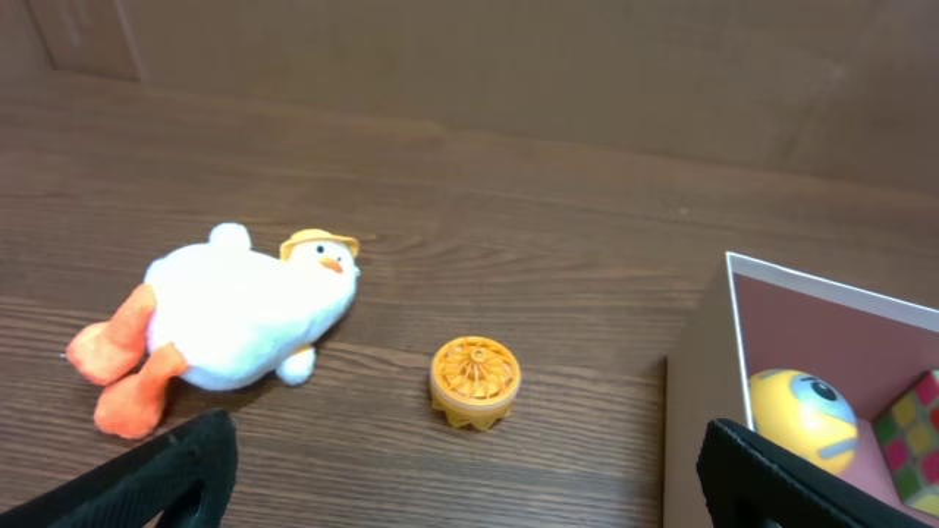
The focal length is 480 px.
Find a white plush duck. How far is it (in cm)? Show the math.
Pixel: (229, 310)
Edges: (195, 246), (242, 386)
Size in the image = √((242 - 195)² + (386 - 246)²) = 148 px
Actual size ≈ 7.7 cm
Distance = focal length × actual size / size in the image = 480 × 7.7 / 148 = 25.0 cm
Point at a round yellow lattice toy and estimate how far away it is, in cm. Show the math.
Pixel: (474, 368)
Edges: (430, 377), (519, 387)
Size in the image = √((519 - 430)² + (387 - 377)²) = 90 px
Actual size ≈ 5.0 cm
Distance = focal length × actual size / size in the image = 480 × 5.0 / 90 = 26.7 cm
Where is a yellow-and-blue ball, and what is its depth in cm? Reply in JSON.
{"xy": [803, 415], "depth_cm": 23.6}
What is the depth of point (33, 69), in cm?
57.2
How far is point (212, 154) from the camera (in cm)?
47.0
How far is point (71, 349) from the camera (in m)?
0.230
